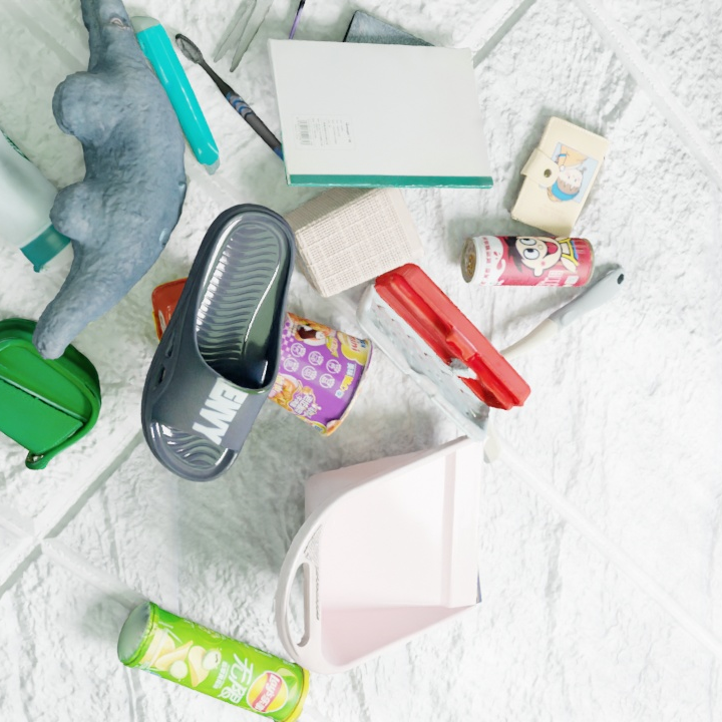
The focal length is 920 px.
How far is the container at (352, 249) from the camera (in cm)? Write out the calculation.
Edge pixels: (296, 258), (409, 210)
Actual size across the line of sight ≈ 12.2 cm
Apparent size = √((409 - 296)² + (258 - 210)²) = 123 px
Depth = focal length × actual size / apparent size = 920 × 12.2 / 123 = 91.3 cm
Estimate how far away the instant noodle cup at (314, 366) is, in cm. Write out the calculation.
Edge pixels: (336, 329), (303, 421)
Actual size across the line of sight ≈ 10.0 cm
Apparent size = √((336 - 303)² + (421 - 329)²) = 98 px
Depth = focal length × actual size / apparent size = 920 × 10.0 / 98 = 93.9 cm
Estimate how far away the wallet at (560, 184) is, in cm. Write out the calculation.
Edge pixels: (580, 126), (534, 227)
Actual size across the line of sight ≈ 11.9 cm
Apparent size = √((580 - 534)² + (227 - 126)²) = 111 px
Depth = focal length × actual size / apparent size = 920 × 11.9 / 111 = 98.6 cm
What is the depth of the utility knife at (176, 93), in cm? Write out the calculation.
Edge pixels: (143, 16), (216, 169)
Actual size across the line of sight ≈ 16.0 cm
Apparent size = √((216 - 143)² + (169 - 16)²) = 170 px
Depth = focal length × actual size / apparent size = 920 × 16.0 / 170 = 86.6 cm
